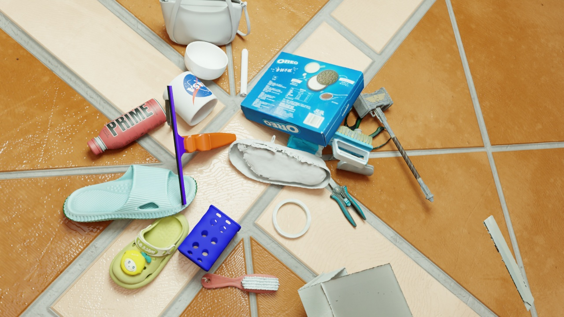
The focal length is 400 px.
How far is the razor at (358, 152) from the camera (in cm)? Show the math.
Edges: (355, 129), (355, 173)
Physical span across the line of sight: about 11.1 cm
Apparent span = 173 - 129 = 44 px
Depth = focal length * physical span / apparent span = 400 * 11.1 / 44 = 100.9 cm
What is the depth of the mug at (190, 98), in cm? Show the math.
Edges: (172, 80), (207, 115)
Physical span across the line of sight: about 11.9 cm
Apparent span = sqrt((207 - 172)^2 + (115 - 80)^2) = 49 px
Depth = focal length * physical span / apparent span = 400 * 11.9 / 49 = 97.1 cm
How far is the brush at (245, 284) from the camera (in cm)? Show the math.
Edges: (201, 282), (279, 283)
Physical span across the line of sight: about 17.0 cm
Apparent span = sqrt((279 - 201)^2 + (283 - 282)^2) = 78 px
Depth = focal length * physical span / apparent span = 400 * 17.0 / 78 = 87.2 cm
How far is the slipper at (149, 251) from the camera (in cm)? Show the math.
Edges: (184, 216), (117, 285)
Physical span across the line of sight: about 19.9 cm
Apparent span = sqrt((184 - 117)^2 + (285 - 216)^2) = 96 px
Depth = focal length * physical span / apparent span = 400 * 19.9 / 96 = 82.9 cm
